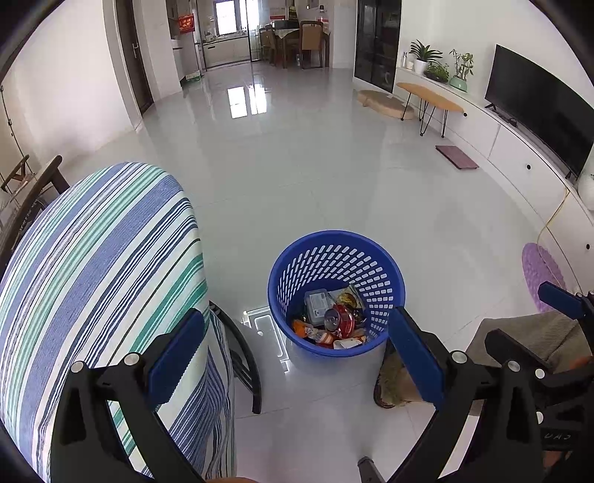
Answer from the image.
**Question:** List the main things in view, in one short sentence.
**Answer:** There is a blue basket holding assorted items, a striped tablecloth, a television, a long white cabinet, potted plants, a small wooden bench, chairs and black and blue grippers.

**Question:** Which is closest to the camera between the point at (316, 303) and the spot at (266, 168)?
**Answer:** the point at (316, 303)

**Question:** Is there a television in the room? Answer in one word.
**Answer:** Yes

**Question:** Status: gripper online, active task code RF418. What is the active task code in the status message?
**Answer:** RF418

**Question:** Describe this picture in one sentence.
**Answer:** A bright home interior with a shiny tiled floor is seen past black and blue grippers, with a blue basket of assorted items on the floor beside a table covered in a striped cloth.

